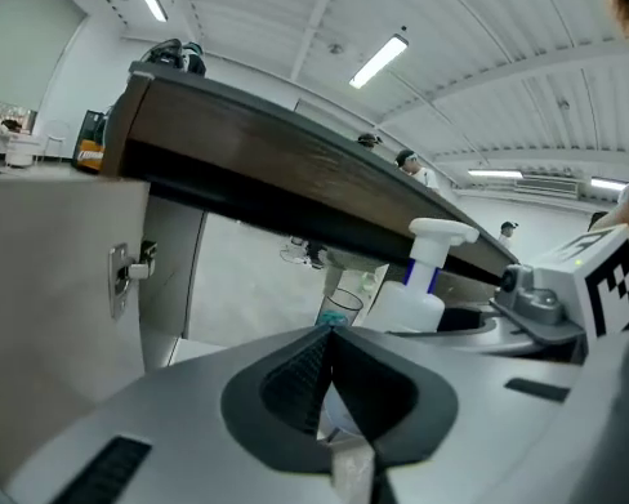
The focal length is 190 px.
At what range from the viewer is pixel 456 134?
8.531ft

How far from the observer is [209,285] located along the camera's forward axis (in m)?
1.17

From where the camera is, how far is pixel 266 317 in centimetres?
109.0

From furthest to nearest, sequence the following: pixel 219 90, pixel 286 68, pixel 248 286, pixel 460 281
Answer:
pixel 286 68
pixel 248 286
pixel 460 281
pixel 219 90

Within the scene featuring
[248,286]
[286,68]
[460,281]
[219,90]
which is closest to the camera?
[219,90]

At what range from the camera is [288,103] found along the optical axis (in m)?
3.01

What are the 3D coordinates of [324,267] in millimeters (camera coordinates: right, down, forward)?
(119, 193, 2403)

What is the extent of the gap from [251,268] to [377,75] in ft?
10.18

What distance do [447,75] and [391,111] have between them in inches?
57.02

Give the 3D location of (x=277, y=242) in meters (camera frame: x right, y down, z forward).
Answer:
(-0.525, -0.125, 2.747)

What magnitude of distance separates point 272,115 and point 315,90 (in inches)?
151.63

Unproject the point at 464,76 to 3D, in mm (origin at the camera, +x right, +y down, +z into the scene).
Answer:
(1796, -2065, 1388)

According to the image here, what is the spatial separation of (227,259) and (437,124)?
3.85 m

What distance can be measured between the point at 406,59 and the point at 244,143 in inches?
115.92

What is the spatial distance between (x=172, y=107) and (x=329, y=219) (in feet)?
0.54

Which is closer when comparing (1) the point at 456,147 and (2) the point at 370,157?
(2) the point at 370,157

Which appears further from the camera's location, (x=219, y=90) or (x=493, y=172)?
(x=493, y=172)

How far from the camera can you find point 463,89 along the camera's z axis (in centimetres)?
147.0

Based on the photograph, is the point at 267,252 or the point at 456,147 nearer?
the point at 267,252

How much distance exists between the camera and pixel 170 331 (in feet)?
1.27

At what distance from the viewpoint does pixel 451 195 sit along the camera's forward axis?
14.161ft

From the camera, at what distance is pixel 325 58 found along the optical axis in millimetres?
2063

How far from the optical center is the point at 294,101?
9.926 feet
